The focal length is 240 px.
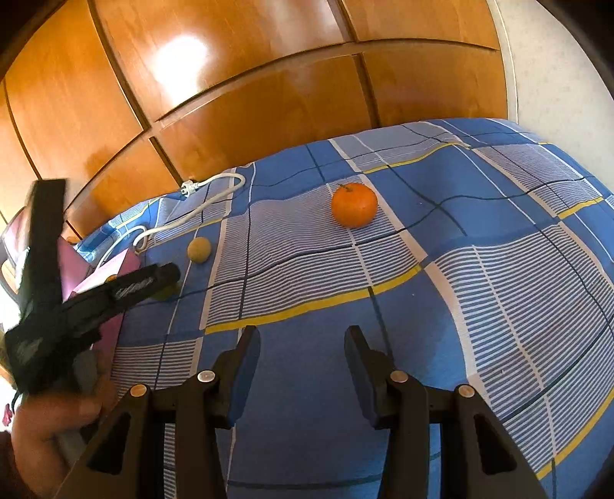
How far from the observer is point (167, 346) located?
0.553 ft

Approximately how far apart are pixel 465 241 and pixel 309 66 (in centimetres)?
36.2

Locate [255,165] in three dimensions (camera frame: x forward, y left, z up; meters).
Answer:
(0.362, 0.078, 0.170)

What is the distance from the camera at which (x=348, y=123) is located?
362mm

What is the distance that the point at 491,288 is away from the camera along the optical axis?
4.33 inches

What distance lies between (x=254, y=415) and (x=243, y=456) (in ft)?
0.087

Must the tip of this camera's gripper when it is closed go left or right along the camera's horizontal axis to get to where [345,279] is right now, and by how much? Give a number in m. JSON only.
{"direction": "right", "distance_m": 0.029}

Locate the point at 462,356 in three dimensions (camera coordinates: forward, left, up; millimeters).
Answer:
(91, -80, -44)

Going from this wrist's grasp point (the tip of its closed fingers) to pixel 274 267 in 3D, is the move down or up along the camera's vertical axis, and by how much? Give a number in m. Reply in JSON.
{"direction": "up", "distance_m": 0.036}

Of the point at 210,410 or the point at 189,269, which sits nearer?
the point at 210,410

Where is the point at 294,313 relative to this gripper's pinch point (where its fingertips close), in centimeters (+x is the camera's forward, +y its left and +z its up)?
(2.5, 0.6, 0.6)

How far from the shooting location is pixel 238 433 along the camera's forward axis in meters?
0.105

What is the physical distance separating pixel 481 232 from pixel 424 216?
5.0 cm

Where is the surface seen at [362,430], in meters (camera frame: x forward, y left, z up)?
(0.087, -0.028, -0.075)

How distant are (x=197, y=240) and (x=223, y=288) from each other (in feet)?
0.242

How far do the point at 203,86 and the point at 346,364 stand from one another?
436 mm

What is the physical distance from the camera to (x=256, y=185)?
0.997 ft

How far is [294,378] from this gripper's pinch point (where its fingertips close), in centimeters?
2.7

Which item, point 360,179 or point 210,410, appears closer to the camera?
point 210,410

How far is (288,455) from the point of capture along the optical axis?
0.089 metres

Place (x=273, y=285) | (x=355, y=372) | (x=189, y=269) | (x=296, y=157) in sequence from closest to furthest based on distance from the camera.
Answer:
(x=355, y=372)
(x=273, y=285)
(x=189, y=269)
(x=296, y=157)

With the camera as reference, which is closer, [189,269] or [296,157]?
[189,269]

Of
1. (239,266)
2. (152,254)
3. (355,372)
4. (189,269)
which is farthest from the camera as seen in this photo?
(152,254)

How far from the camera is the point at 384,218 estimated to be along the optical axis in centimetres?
19.0

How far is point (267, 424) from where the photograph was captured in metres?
0.106

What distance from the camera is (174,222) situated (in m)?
0.304

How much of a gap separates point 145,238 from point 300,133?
318 millimetres
